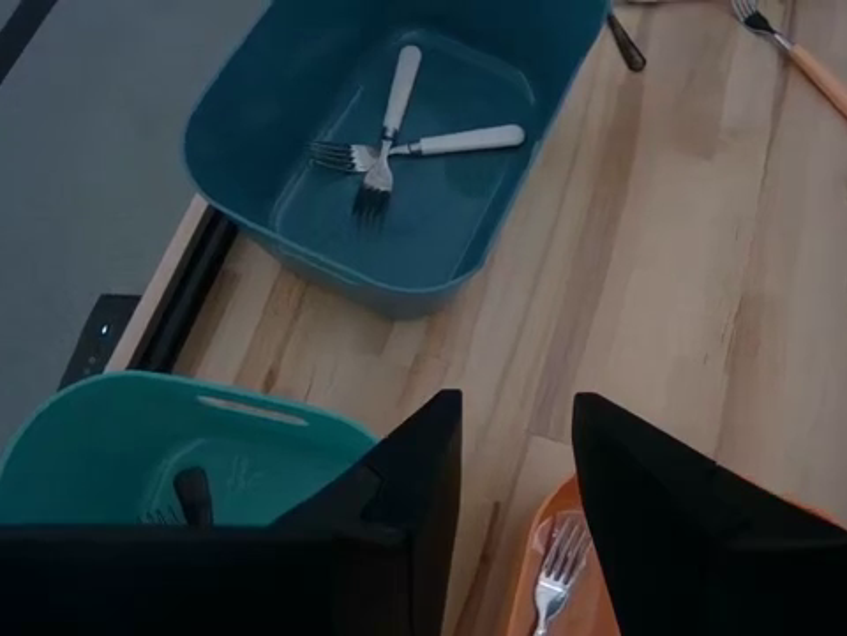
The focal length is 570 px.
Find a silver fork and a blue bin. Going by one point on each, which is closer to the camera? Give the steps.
Silver fork: pixel (565, 559), depth ≈ 38.2 cm
Blue bin: pixel (302, 85), depth ≈ 42.5 cm
Compare the depths: 38.2 < 42.5
Closer to the camera: silver fork
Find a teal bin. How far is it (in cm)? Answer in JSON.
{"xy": [133, 426], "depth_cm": 31.9}
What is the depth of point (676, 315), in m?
0.445
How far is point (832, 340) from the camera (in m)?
0.454
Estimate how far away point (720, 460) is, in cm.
41.7
